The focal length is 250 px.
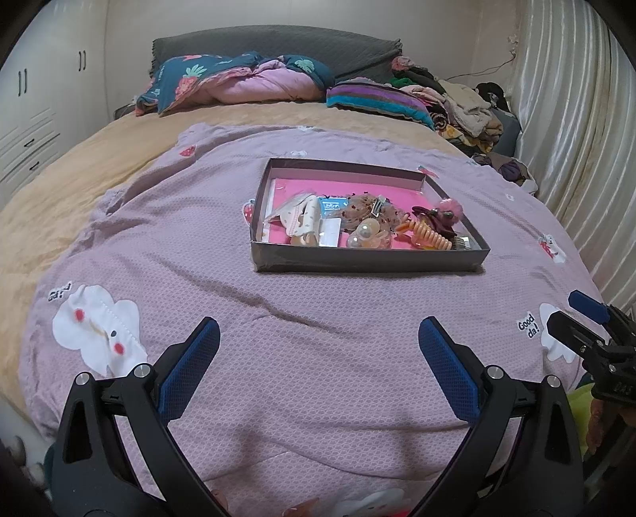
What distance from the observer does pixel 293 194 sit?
380mm

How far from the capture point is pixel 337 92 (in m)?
1.075

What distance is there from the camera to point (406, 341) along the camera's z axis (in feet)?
0.685

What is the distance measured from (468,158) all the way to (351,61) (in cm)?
151.7

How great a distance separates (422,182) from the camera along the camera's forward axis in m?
0.445

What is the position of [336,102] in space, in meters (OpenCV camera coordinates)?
(0.099, -0.769, 1.076)

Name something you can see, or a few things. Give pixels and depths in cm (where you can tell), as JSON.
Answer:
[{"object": "beige bedspread", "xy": [99, 167]}, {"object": "orange spiral clip", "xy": [431, 237], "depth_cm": 29.0}, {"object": "pink pompom", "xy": [449, 207], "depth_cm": 29.4}, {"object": "curtain", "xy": [576, 119]}, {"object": "shallow dark box", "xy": [370, 261], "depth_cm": 25.6}, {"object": "lilac quilt", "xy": [278, 318], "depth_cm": 21.5}]

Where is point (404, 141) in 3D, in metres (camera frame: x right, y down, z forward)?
(0.309, -0.397, 0.768)

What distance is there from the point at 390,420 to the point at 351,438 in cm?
3.4

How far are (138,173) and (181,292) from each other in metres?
0.406

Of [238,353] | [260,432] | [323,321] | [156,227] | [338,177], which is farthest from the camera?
[338,177]

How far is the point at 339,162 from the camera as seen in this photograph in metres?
0.413

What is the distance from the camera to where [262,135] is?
570 mm

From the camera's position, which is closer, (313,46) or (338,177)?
(338,177)

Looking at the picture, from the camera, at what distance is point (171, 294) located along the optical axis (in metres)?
0.211

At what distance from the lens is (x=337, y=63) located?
1.564 metres

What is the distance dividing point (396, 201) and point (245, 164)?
0.282 m
